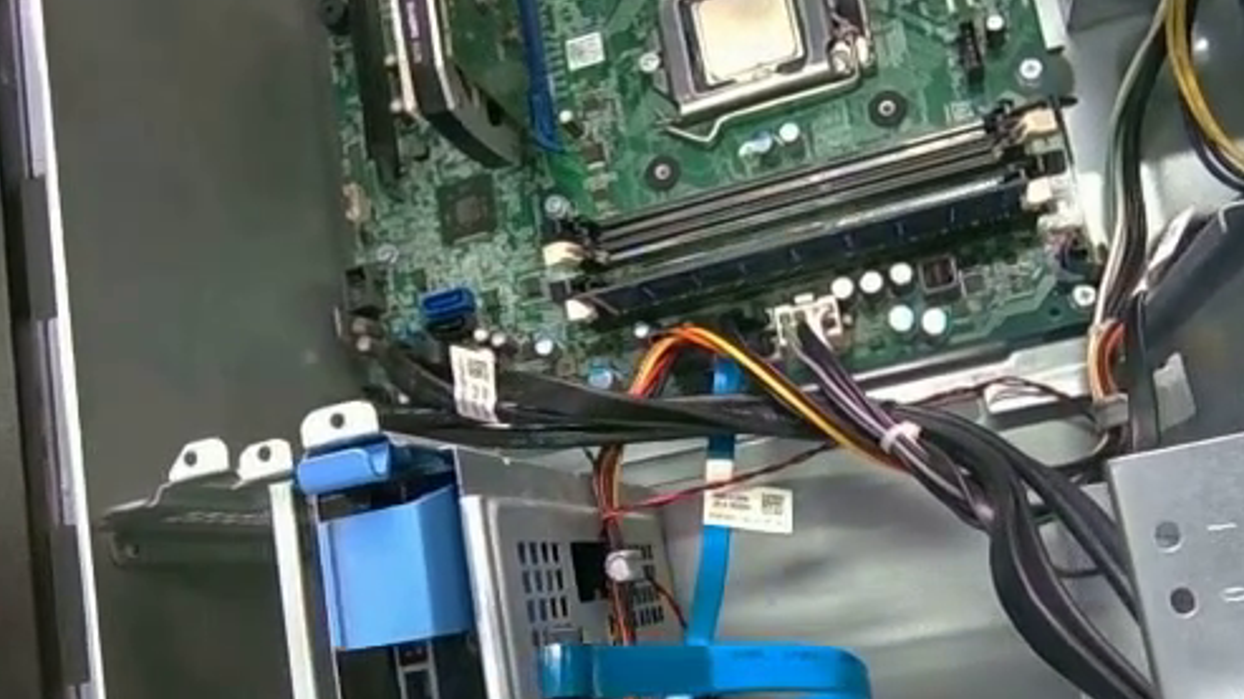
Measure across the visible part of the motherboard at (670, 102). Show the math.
Real size ≈ 25.4 cm
Edge pixels: (338, 121), (1061, 81)
Apparent size = √((1061 - 338)² + (121 - 81)²) = 724 px
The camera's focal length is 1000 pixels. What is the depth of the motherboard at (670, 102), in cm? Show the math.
Distance from the camera = focal length × real size / apparent size = 1000 × 25.4 / 724 = 35.1 cm
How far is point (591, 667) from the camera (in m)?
0.221
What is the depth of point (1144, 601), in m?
0.152
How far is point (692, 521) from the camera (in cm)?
33.0
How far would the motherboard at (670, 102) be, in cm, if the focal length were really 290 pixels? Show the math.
Distance from the camera = focal length × real size / apparent size = 290 × 25.4 / 724 = 10.2 cm
